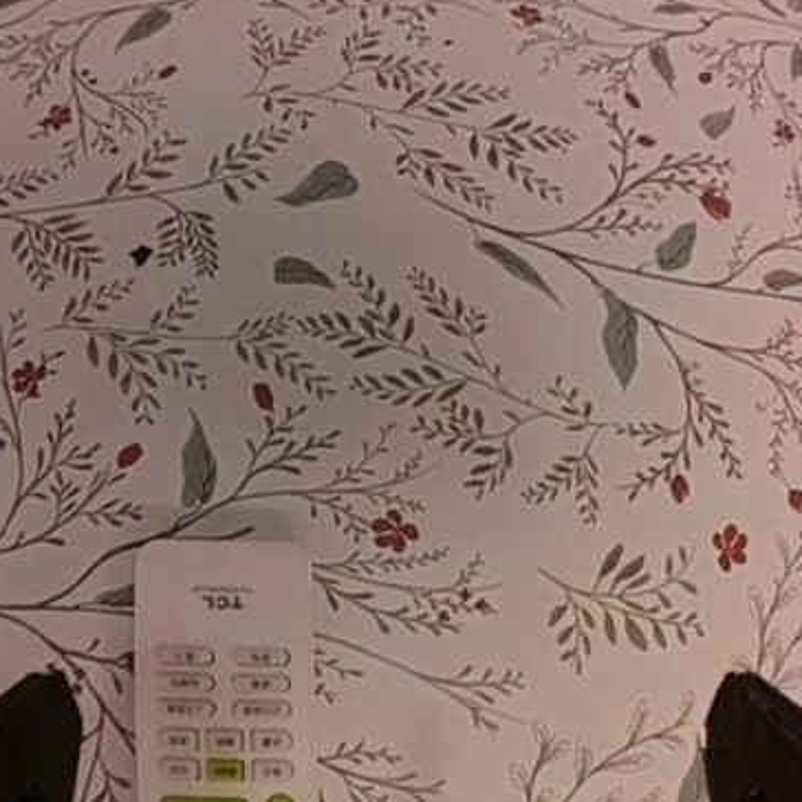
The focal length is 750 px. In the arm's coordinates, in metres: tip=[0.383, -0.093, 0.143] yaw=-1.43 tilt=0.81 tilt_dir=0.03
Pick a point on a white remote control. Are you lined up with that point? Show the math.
White remote control: pixel (228, 772)
Going straight down, the gripper lands at: (336, 667)
Error right in the picture ≈ -0.033 m
Error up in the picture ≈ -0.034 m
Picture right, in the arm's axes = (cos(yaw), sin(yaw)) = (cos(-1.43), sin(-1.43)) = (0.140, -0.990)
Picture up, in the arm's axes = (-sin(yaw), cos(yaw)) = (0.990, 0.140)
Move = error right · picture right + error up · picture up = -0.033 · (0.140, -0.990) + (-0.034) · (0.990, 0.140) = (-0.038, 0.028) m
Goal = tip + move = (0.383, -0.093) + (-0.038, 0.028) = (0.345, -0.065) m
Length of the move = √((-0.038)² + 0.028²) = 0.047 m
Lined up (within 0.02 m)? 0.047 ≥ 0.02, so no
